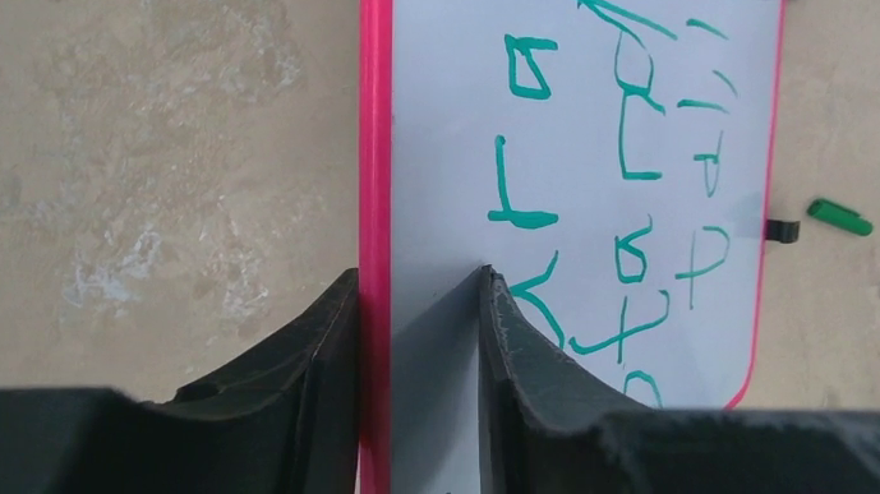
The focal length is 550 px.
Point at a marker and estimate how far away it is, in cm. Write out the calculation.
Position in the image: (828, 212)
Edges: (810, 204), (872, 229)
Apparent size = sqrt((872 - 810)^2 + (229 - 204)^2) = 67 px
Actual size ≈ 4.4 cm
Depth = focal length * actual size / apparent size = 550 * 4.4 / 67 = 36.1 cm
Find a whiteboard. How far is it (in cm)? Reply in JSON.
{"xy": [588, 5], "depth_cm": 17.2}
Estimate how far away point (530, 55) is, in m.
0.155
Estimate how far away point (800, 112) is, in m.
0.349
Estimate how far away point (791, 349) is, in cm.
36.7
